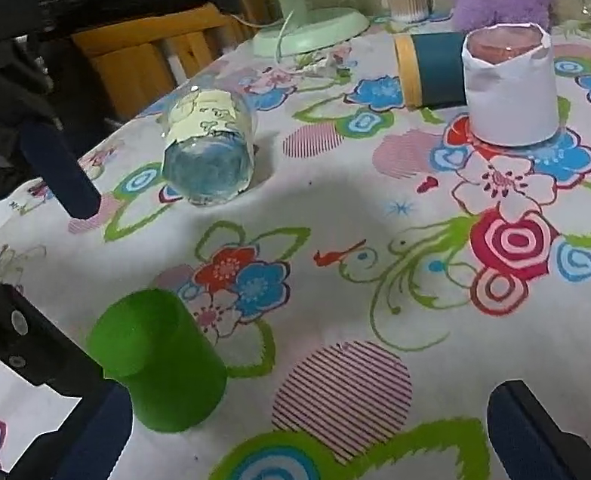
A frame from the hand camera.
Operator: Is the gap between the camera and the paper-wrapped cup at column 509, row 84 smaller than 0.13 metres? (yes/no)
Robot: No.
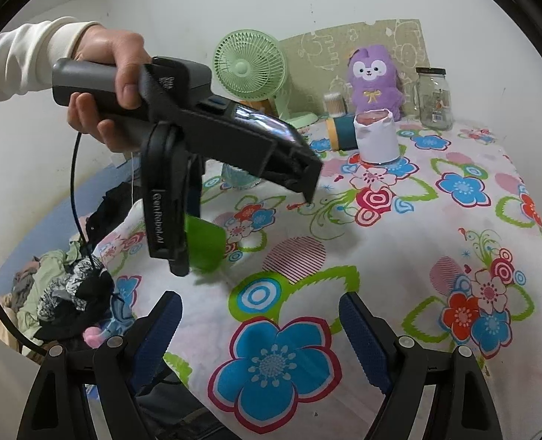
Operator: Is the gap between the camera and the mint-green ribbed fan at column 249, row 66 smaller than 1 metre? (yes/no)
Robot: Yes.
